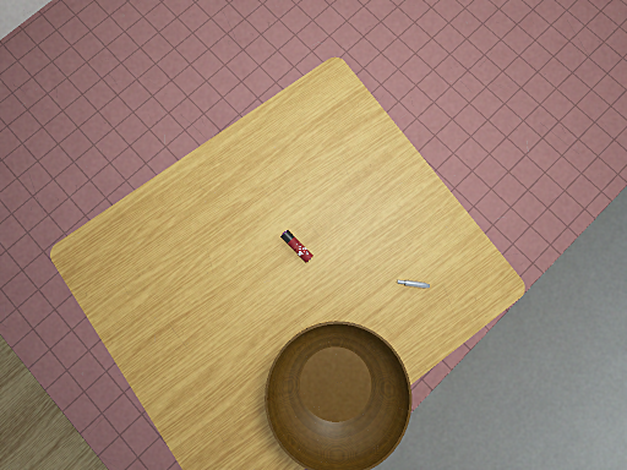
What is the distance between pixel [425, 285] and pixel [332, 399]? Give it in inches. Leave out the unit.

7

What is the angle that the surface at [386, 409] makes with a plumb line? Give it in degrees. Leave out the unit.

47

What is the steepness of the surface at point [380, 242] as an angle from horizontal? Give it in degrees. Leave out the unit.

0

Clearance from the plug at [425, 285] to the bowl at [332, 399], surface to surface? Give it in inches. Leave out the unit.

3

